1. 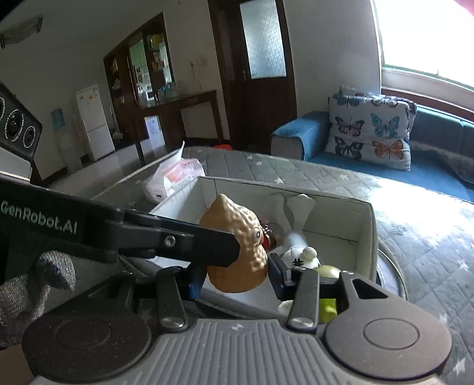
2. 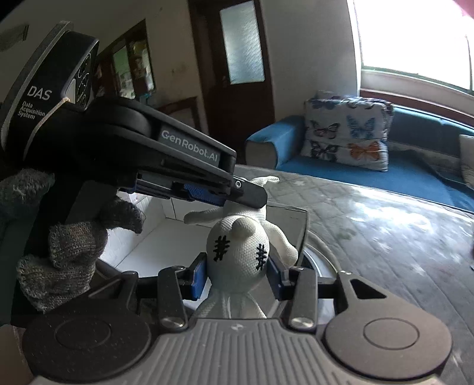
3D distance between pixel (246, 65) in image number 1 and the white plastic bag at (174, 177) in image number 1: 234 cm
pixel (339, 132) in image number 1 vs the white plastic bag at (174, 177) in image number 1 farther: Pixel (339, 132) in image number 1
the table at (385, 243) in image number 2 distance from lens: 30 cm
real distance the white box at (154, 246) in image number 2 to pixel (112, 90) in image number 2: 433 cm
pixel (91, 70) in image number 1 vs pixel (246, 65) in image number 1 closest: Pixel (246, 65) in image number 1
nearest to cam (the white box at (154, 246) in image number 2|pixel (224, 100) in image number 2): The white box at (154, 246) in image number 2
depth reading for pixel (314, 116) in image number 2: 140 cm
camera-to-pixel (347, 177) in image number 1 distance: 45 cm
